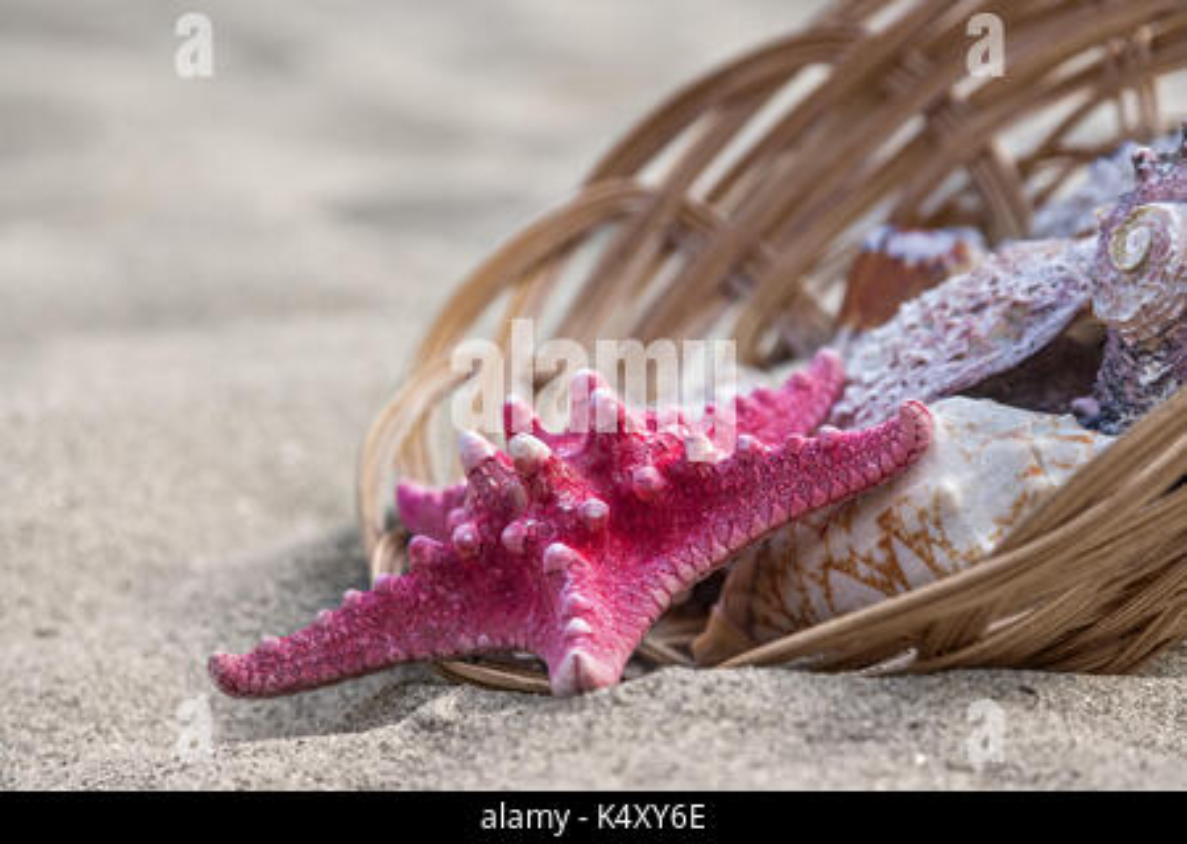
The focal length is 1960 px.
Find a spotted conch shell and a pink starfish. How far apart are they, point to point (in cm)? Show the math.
Spotted conch shell: pixel (900, 526), depth ≈ 26.2 cm
Pink starfish: pixel (584, 539), depth ≈ 25.8 cm
Gap across the image ≈ 4.2 cm
Depth gap = 26.2 - 25.8 = 0.4 cm
Straight-line distance = sqrt(gap across the image^2 + depth gap^2) = sqrt(4.2^2 + 0.4^2) = 4.2 cm
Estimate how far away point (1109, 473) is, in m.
0.24
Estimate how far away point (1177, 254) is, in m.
0.26
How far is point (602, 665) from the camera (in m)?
0.25
